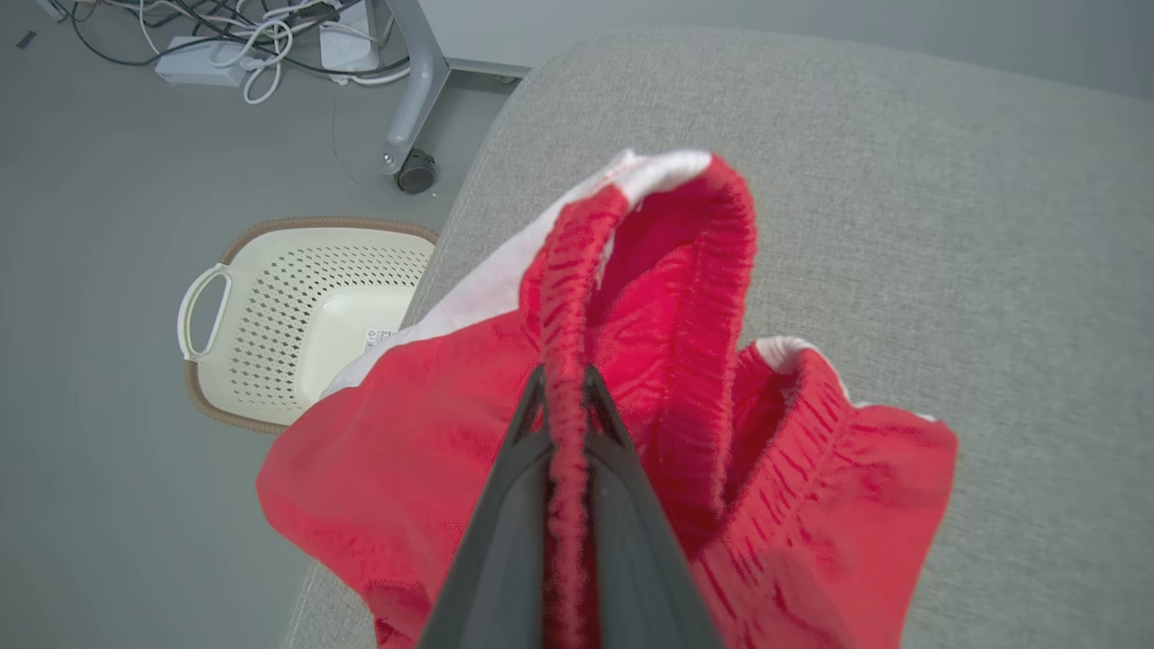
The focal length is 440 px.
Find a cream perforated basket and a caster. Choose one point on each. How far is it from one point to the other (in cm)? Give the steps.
Cream perforated basket: pixel (298, 315), depth ≈ 60.1 cm
Caster: pixel (416, 172), depth ≈ 64.9 cm
Offset across the image ≈ 26.0 cm
Depth offset = 64.9 − 60.1 = 4.8 cm
Straight-line distance = √(offset across the image² + depth offset²) = √(26.0² + 4.8²) = 26.4 cm
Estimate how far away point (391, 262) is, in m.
0.556
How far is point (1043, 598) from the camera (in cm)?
14.0
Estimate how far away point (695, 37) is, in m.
0.260
